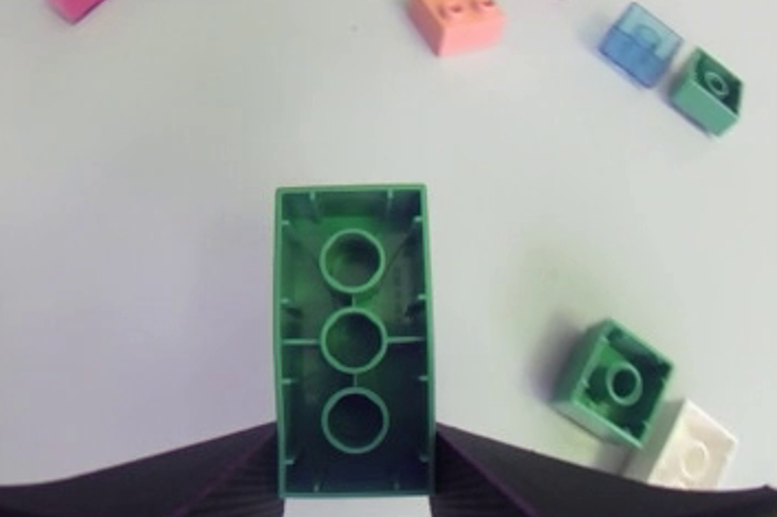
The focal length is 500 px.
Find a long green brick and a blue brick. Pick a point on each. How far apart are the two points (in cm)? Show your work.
Long green brick: at (355, 423), depth ≈ 11.0 cm
Blue brick: at (639, 45), depth ≈ 18.0 cm
Difference in the image plane ≈ 19.1 cm
Depth difference = 18.0 - 11.0 = 7.0 cm
Straight-line distance = sqrt(difference in the image plane^2 + depth difference^2) = sqrt(19.1^2 + 7.0^2) = 20.3 cm
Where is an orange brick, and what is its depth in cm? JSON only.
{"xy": [454, 9], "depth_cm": 18.1}
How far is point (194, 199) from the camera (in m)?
0.180
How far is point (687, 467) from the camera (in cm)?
15.0
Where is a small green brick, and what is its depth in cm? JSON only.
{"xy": [707, 89], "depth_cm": 18.0}
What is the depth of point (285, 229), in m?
0.114
